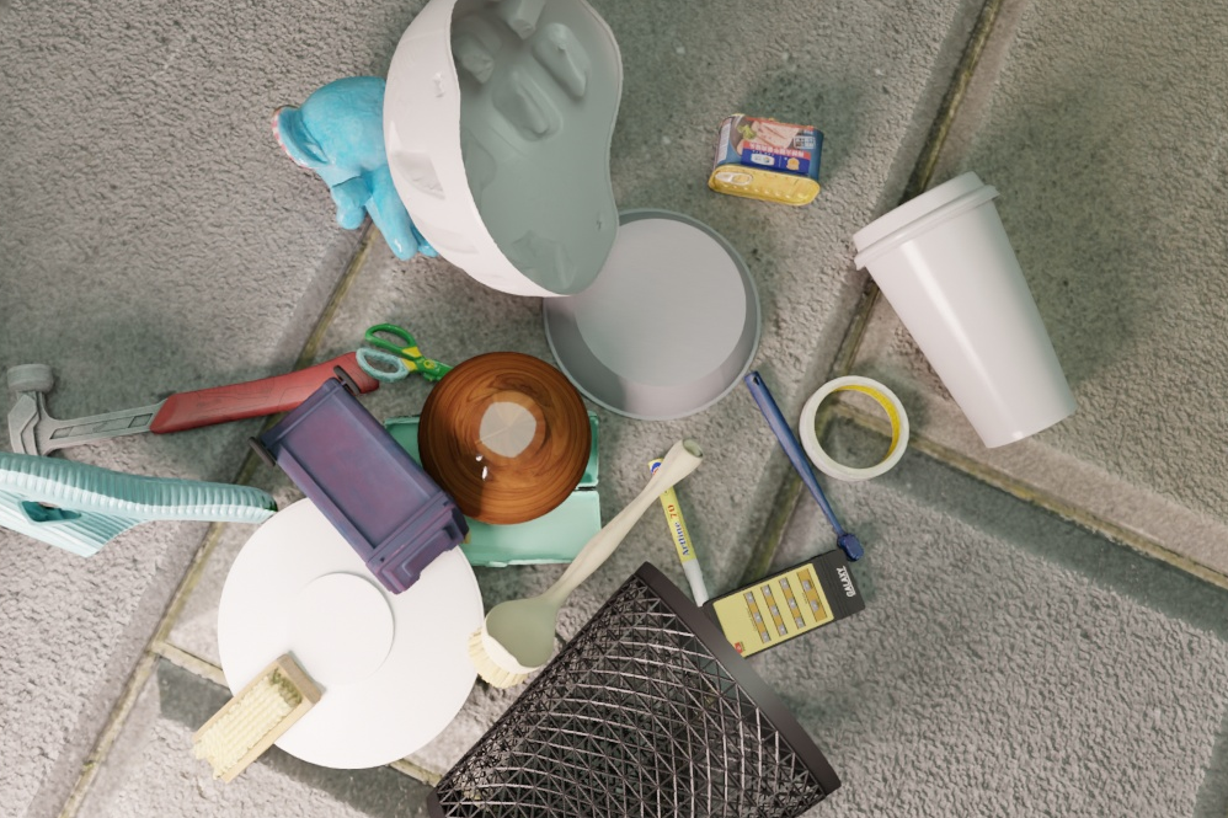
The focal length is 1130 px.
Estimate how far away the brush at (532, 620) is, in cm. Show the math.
Opposite edges: (474, 666), (701, 461)
Real size parallel to the image plane ≈ 25.2 cm
Size in the image = √((701 − 474)² + (666 − 461)²) = 306 px
Distance from the camera = focal length × real size / size in the image = 1130 × 25.2 / 306 = 93.1 cm
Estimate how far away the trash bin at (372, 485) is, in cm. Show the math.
Opposite edges: (294, 408), (432, 562)
Real size parallel to the image plane ≈ 16.3 cm
Size in the image = √((432 − 294)² + (562 − 408)²) = 207 px
Distance from the camera = focal length × real size / size in the image = 1130 × 16.3 / 207 = 89.0 cm
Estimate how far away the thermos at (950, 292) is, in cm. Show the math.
Opposite edges: (915, 196), (1033, 435)
Real size parallel to the image plane ≈ 23.4 cm
Size in the image = √((1033 − 915)² + (435 − 196)²) = 267 px
Distance from the camera = focal length × real size / size in the image = 1130 × 23.4 / 267 = 99.0 cm
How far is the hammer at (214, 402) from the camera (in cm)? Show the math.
Opposite edges: (12, 402), (373, 390)
Real size parallel to the image plane ≈ 31.6 cm
Size in the image = √((373 − 12)² + (402 − 390)²) = 361 px
Distance from the camera = focal length × real size / size in the image = 1130 × 31.6 / 361 = 98.9 cm
